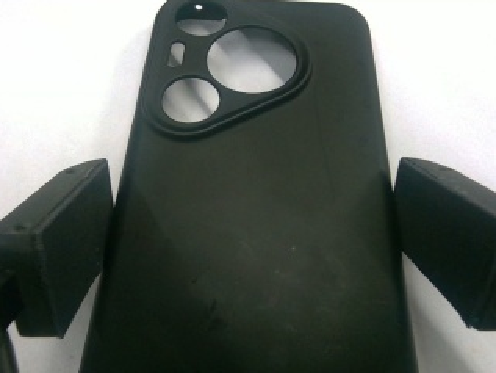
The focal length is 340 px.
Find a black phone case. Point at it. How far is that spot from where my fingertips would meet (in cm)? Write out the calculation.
Where the fingertips would meet: at (254, 204), depth: about 11.2 cm
Black phone case: at (252, 284), depth: about 7.5 cm
Ahead = object depth - fingertip depth = 7.5 - 11.2 = -3.7 cm
Right of the fingertips: about -0.3 cm
Down from the fingertips: about 1.6 cm
Total distance = sqrt(ahead^2 + right^2 + down^2) = sqrt((-3.7)^2 + (-0.3)^2 + 1.6^2) = 4.0 cm
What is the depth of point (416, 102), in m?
0.12
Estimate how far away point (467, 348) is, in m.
0.09
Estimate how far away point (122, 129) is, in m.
0.11
